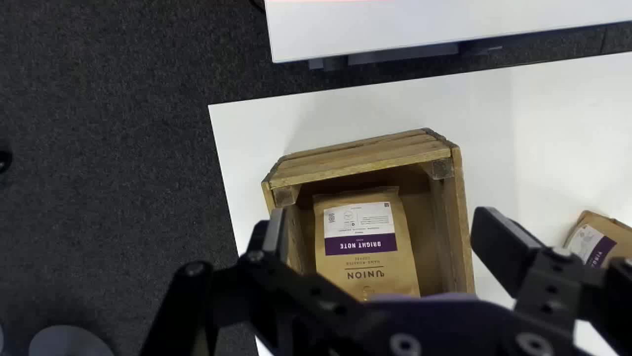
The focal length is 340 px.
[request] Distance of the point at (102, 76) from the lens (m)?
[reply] 1.278 metres.
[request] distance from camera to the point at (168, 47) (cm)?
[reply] 123.2 centimetres.
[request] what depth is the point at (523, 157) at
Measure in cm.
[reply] 49.4 centimetres.
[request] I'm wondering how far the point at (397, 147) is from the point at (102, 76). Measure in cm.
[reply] 128.9 centimetres.
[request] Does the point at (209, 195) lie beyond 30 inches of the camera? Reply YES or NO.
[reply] YES.
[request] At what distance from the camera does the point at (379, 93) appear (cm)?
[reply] 48.4 centimetres.
